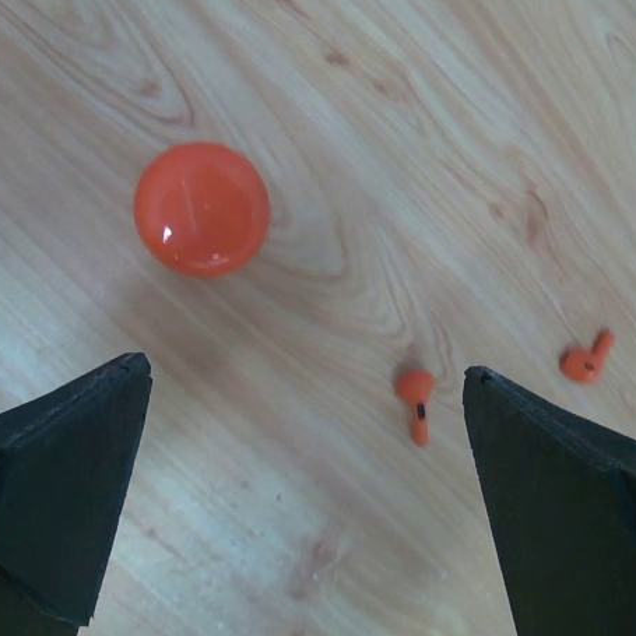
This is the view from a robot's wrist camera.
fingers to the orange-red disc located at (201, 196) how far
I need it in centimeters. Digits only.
8.0
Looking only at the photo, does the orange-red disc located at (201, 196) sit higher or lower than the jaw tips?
higher
